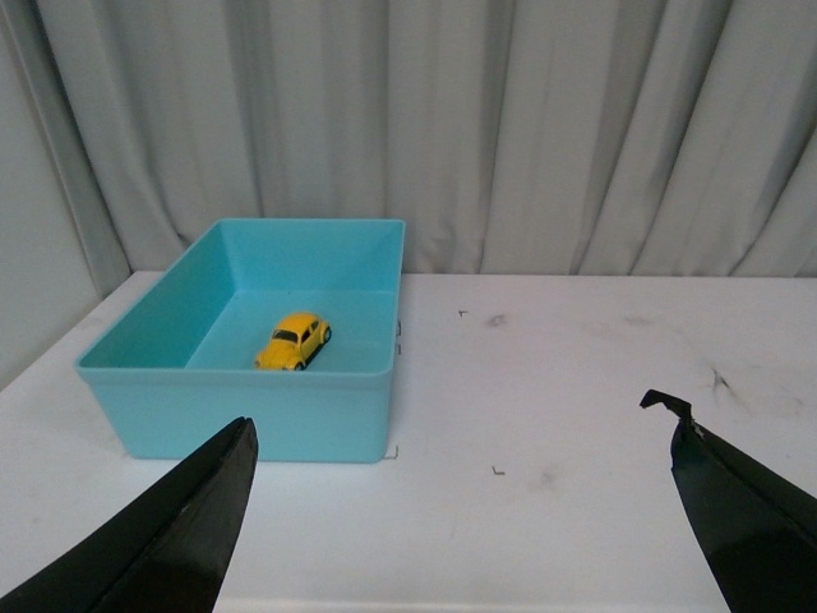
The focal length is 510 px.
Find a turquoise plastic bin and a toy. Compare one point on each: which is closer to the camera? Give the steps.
Turquoise plastic bin: pixel (222, 287), depth ≈ 63.2 cm
Toy: pixel (301, 335), depth ≈ 50.2 cm
Comparison: 50.2 < 63.2
Closer to the camera: toy
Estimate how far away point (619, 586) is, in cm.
34.0
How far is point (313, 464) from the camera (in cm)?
42.5
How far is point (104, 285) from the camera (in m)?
0.657
